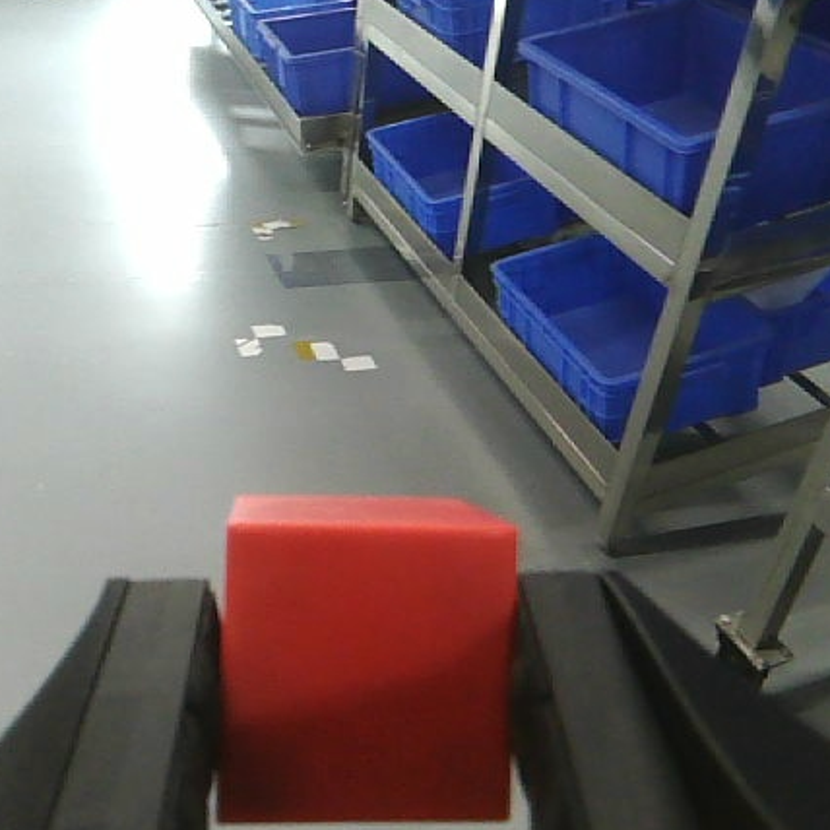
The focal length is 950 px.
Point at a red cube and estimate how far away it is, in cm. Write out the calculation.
Pixel: (369, 606)
Edges: (221, 657), (510, 662)
Size in pixels = sqrt((510 - 221)^2 + (662 - 657)^2) = 289 px
Real size: about 3.2 cm
Distance from the camera = focal length * real size / size in pixels = 950 * 3.2 / 289 = 10.5 cm
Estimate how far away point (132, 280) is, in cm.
214.8
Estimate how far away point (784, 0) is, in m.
1.090
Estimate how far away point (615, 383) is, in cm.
147.1
